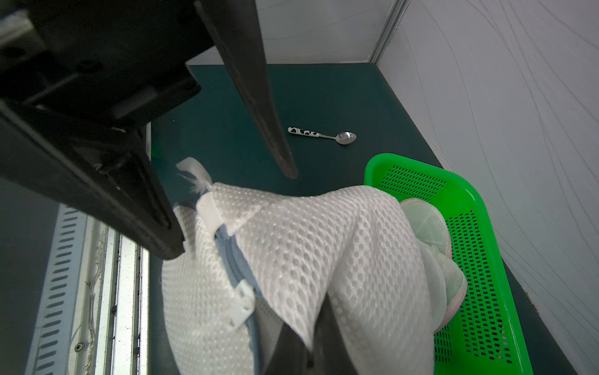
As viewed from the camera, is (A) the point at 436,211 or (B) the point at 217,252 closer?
(B) the point at 217,252

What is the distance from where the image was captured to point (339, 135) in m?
0.580

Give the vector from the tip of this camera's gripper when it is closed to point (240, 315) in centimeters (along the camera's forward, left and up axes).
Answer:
(0.0, 3.1, -0.6)

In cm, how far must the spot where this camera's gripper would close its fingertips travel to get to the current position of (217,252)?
4.9

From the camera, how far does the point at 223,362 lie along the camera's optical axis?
100mm

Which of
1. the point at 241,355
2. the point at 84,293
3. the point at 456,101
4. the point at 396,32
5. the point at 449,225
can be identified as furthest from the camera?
the point at 396,32

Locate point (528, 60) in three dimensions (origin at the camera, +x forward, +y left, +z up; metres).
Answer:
(0.425, -0.449, 0.230)

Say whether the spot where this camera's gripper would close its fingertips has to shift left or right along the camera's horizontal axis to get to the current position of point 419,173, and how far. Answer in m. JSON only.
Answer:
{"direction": "right", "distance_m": 0.240}

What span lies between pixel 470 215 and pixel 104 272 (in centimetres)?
68.1

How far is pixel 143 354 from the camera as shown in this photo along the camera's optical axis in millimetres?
296

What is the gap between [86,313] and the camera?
0.302m

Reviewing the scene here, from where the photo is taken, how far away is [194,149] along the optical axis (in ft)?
1.536

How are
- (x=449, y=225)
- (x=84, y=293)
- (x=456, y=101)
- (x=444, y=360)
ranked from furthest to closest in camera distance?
(x=456, y=101)
(x=449, y=225)
(x=444, y=360)
(x=84, y=293)

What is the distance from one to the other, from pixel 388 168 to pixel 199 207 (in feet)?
1.361

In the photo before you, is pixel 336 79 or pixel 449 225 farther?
pixel 336 79

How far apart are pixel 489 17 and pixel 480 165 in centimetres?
31.4

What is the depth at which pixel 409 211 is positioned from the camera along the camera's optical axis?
0.487 meters

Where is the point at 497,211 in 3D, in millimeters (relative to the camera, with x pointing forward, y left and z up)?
(528, -478, -69)

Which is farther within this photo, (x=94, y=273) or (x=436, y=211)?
(x=436, y=211)

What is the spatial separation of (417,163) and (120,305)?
1.876 ft

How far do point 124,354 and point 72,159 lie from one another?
1.156ft

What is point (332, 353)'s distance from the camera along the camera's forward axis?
2.46 inches

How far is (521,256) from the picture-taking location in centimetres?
49.5

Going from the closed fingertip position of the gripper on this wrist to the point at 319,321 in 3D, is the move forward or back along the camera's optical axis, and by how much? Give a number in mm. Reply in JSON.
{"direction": "back", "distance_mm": 21}

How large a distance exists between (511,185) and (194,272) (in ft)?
2.167

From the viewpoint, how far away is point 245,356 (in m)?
0.097

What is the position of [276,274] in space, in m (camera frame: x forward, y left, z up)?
(0.082, 0.012, -0.033)
